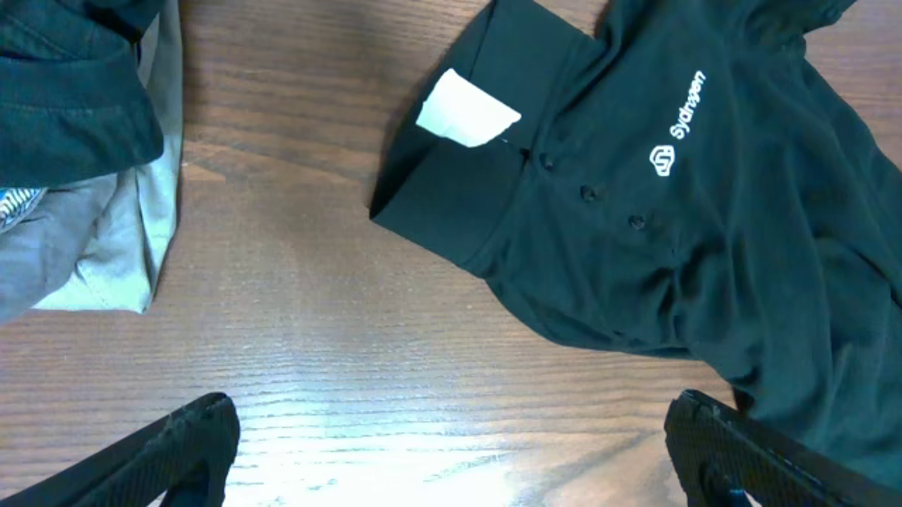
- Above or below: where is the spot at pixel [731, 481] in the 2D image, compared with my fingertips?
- The spot at pixel [731, 481] appears below the fingertips in the 2D image.
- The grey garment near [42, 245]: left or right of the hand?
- In the photo, the grey garment near [42, 245] is found to the left of the gripper.
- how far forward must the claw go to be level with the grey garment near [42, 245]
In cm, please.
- Looking down the gripper's axis, the fingertips are behind the grey garment near [42, 245] by 10.9cm.
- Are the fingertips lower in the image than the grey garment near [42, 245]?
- Yes.
